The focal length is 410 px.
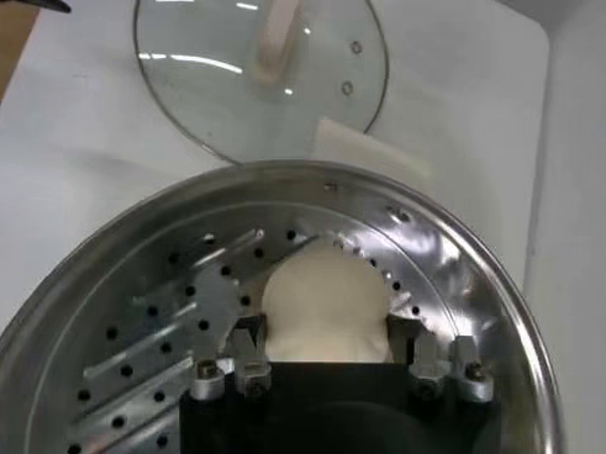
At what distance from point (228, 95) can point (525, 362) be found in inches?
14.02

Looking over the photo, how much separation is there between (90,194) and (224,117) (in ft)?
0.487

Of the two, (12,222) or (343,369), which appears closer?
(343,369)

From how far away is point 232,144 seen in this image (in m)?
0.417

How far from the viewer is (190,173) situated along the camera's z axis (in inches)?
15.95

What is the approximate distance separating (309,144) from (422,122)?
0.153 meters

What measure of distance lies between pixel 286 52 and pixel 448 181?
24.2cm

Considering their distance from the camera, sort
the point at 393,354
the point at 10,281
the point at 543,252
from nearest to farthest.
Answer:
the point at 393,354 < the point at 10,281 < the point at 543,252

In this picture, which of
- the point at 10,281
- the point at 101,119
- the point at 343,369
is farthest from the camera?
the point at 101,119

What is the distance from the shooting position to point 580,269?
43.6cm

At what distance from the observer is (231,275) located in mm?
261

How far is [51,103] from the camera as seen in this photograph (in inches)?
14.97

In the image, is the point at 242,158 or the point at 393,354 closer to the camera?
the point at 393,354

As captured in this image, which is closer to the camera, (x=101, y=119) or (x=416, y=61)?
(x=101, y=119)

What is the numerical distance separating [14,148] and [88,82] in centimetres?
9.1

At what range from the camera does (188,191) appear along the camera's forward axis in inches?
9.45

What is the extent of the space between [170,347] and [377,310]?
12.7cm

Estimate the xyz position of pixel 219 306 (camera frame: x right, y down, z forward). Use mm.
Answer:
(-55, 52, 264)

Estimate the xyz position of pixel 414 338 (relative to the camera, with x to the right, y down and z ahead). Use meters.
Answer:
(0.055, 0.055, 0.197)

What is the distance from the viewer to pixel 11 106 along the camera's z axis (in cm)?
37.1

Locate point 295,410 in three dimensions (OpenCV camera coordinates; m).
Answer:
(-0.002, 0.062, 0.137)

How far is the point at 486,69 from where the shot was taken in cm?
52.8

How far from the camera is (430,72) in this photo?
1.647ft
